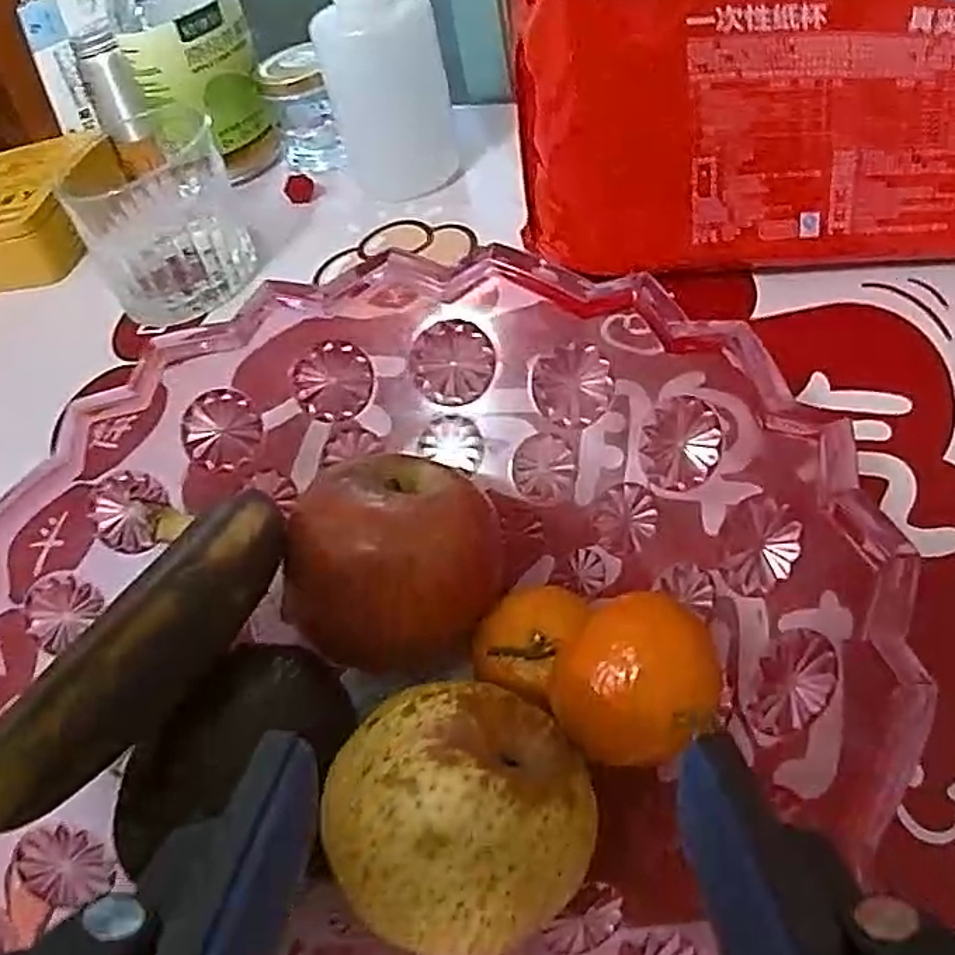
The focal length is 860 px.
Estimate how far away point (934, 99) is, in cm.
28.3
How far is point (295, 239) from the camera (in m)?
0.43
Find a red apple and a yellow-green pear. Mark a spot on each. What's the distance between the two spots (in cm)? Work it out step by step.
Red apple: at (396, 559), depth ≈ 23.5 cm
Yellow-green pear: at (459, 826), depth ≈ 17.5 cm
Gap across the image ≈ 5.8 cm
Depth gap = 23.5 − 17.5 = 6.0 cm
Total distance = √(gap across the image² + depth gap²) = √(5.8² + 6.0²) = 8.3 cm
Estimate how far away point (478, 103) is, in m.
0.51
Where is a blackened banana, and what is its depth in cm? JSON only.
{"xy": [129, 679], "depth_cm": 18.6}
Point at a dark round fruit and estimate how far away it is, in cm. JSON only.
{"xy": [228, 742], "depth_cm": 20.7}
